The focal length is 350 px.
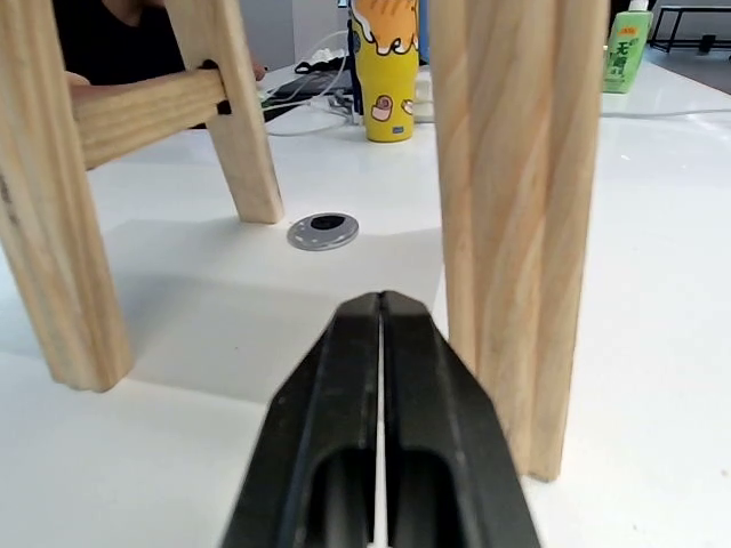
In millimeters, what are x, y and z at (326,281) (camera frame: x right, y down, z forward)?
(-29, -7, 229)

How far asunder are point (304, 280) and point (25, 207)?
0.136 meters

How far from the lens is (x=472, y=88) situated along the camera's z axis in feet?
0.257

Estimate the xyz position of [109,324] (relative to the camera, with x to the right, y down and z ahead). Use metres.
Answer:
(-0.119, 0.015, 0.159)

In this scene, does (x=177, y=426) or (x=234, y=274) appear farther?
(x=234, y=274)

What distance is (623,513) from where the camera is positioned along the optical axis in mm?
112

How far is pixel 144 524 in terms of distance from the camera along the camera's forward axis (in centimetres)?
11.6

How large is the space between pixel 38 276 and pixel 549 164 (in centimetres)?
18.8

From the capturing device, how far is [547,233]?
0.288ft

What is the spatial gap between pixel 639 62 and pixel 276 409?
2.730ft

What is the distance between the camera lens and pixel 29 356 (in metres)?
0.187

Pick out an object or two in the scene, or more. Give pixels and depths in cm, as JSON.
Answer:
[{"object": "green bottle", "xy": [627, 48], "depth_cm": 57.9}]

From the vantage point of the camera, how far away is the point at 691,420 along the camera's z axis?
0.136m

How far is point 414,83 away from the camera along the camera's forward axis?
17.98 inches

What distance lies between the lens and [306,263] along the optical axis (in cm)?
24.9

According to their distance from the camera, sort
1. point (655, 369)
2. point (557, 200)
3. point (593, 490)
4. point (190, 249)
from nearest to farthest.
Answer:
point (557, 200)
point (593, 490)
point (655, 369)
point (190, 249)

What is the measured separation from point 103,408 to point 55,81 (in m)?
0.132

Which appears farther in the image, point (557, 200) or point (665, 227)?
point (665, 227)
